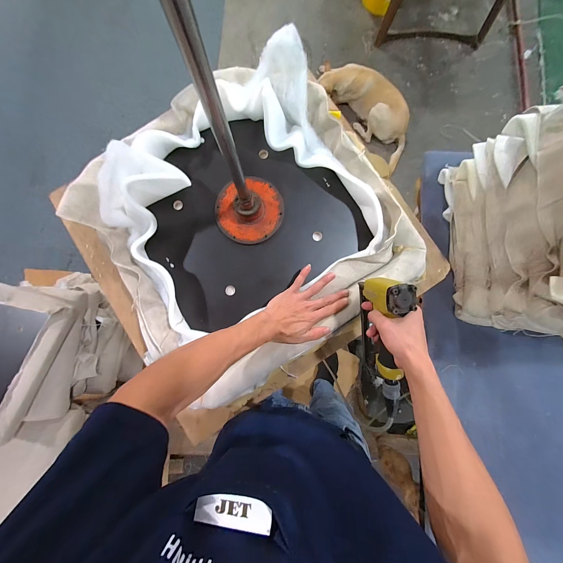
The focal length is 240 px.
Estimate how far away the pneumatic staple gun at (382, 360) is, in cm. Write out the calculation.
Opposite edges: (386, 278), (391, 420)
Actual span ≈ 25.8 cm
Span in the image = √((391 - 386)² + (420 - 278)²) = 142 px
Distance from the camera = focal length · actual span / span in the image = 240 · 25.8 / 142 = 43.6 cm
